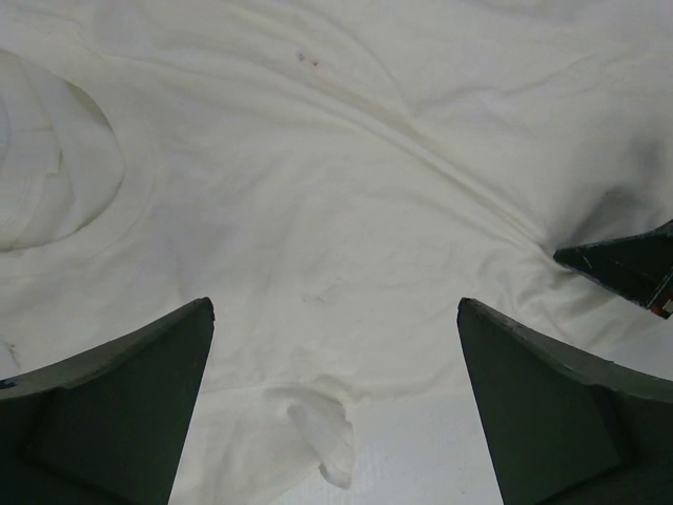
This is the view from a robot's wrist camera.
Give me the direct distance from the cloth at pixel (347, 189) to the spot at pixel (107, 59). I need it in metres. 0.198 metres.
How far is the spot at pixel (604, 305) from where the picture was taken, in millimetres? 434 millimetres.
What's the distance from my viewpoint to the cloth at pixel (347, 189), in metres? 0.347 metres.
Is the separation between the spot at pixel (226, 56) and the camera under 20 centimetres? No.
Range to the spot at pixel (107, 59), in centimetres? 28.7 centimetres.
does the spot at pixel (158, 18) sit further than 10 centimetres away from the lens Yes.
